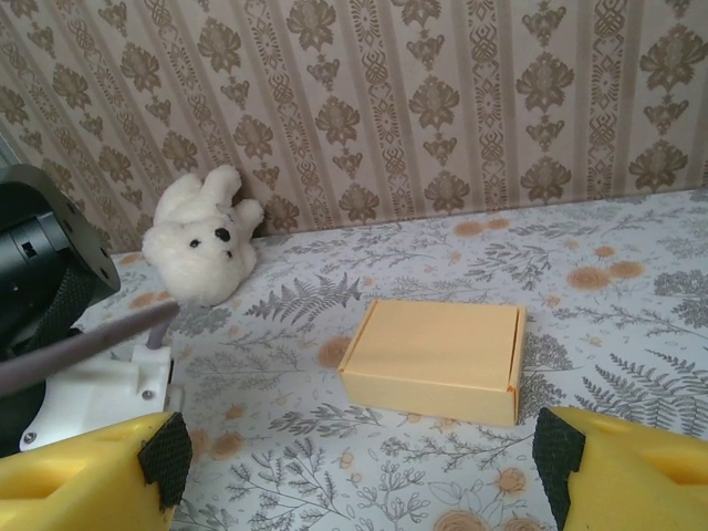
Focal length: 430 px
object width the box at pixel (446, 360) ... 0.108 m
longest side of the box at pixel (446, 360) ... 0.152 m
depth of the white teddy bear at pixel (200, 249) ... 0.560 m
